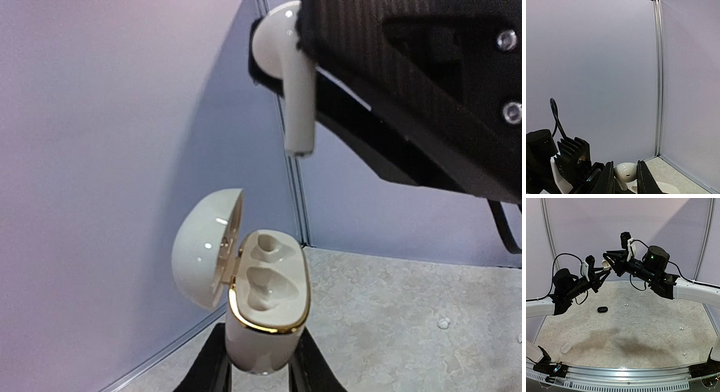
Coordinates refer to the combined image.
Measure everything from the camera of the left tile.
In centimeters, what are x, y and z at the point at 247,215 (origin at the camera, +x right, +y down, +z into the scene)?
(-3.1, 6.2, 75.3)

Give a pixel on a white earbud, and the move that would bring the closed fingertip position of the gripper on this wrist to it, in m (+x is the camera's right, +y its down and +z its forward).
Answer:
(286, 73), offset (0.005, -0.073, -0.047)

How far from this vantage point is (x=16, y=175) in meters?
0.333

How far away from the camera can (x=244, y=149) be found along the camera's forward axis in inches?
29.14

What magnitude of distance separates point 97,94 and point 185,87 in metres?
0.210

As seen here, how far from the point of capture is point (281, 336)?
0.064 metres

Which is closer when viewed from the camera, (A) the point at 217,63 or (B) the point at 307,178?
(A) the point at 217,63

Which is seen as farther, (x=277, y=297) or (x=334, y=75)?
(x=277, y=297)

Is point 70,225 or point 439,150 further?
point 70,225

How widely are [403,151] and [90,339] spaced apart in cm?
58.5

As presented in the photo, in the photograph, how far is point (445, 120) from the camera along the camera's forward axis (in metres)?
0.045

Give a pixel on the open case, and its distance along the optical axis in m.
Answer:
(264,314), 0.068 m

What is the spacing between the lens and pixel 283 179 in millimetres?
886

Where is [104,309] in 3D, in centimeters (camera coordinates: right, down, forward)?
(-29.7, 22.7, 44.7)

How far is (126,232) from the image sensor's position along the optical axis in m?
0.491

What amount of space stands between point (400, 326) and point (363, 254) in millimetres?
312

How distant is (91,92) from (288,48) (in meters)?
0.517

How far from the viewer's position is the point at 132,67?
484 millimetres

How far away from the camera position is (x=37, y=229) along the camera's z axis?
0.360m
